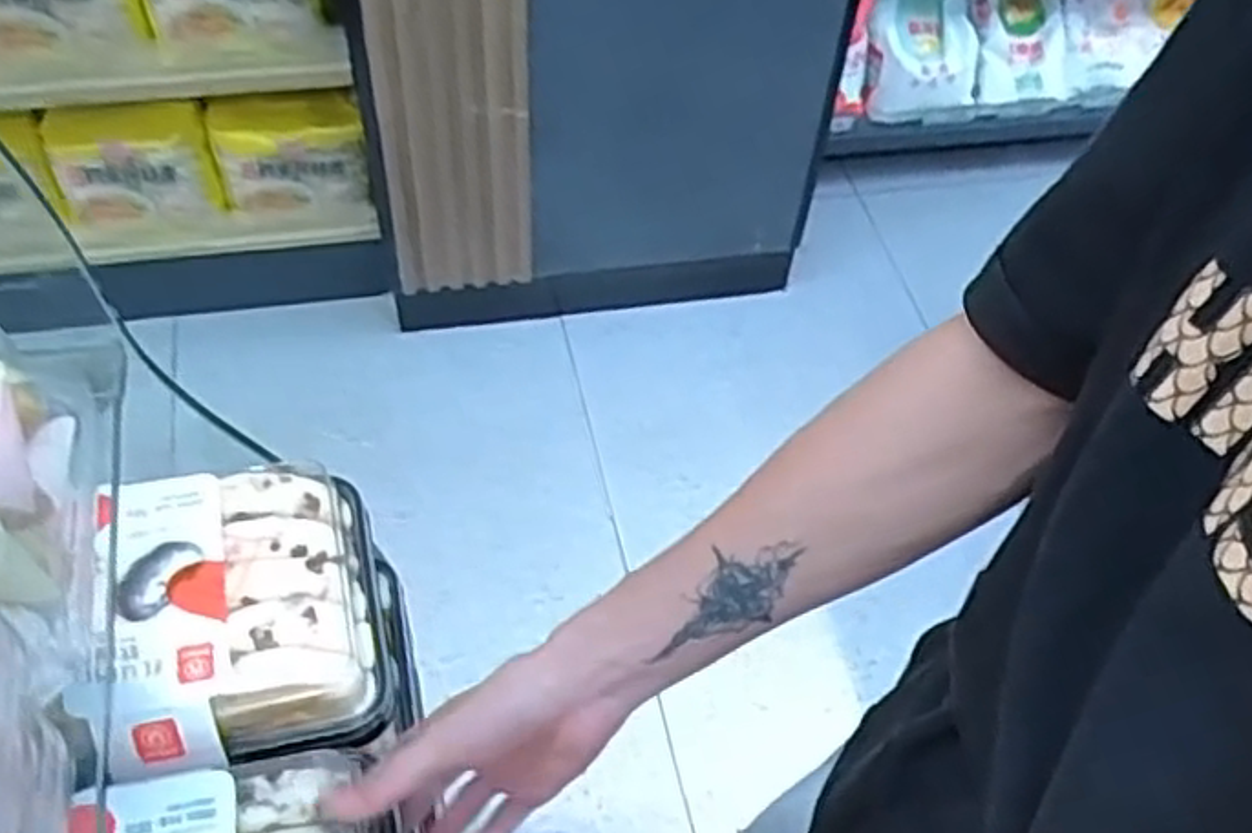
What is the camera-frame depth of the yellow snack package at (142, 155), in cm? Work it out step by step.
Edge pixels: (49, 170), (213, 156)
Actual size parallel to the image plane ≈ 23.4 cm
Size in pixels = √((213 - 49)² + (170 - 156)²) = 165 px
Focal length ≈ 1080 px
Depth = focal length · actual size / size in pixels = 1080 · 23.4 / 165 = 153.2 cm
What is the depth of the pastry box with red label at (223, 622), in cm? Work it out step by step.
Edge pixels: (229, 473), (227, 765)
Actual size parallel to the image plane ≈ 14.9 cm
Size in pixels = √((229 - 227)² + (765 - 473)²) = 292 px
Depth = focal length · actual size / size in pixels = 1080 · 14.9 / 292 = 55.1 cm
